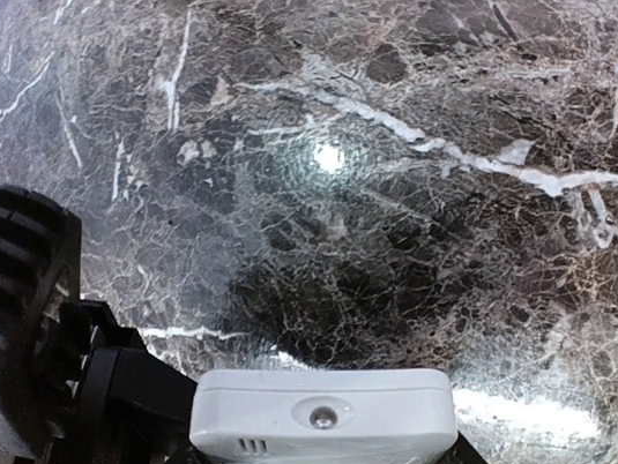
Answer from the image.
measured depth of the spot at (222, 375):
8.1 centimeters
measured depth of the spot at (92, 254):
26.1 centimeters
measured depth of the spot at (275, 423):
7.3 centimeters
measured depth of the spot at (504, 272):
12.9 centimeters
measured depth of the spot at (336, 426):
7.2 centimeters
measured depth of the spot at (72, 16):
26.6 centimeters
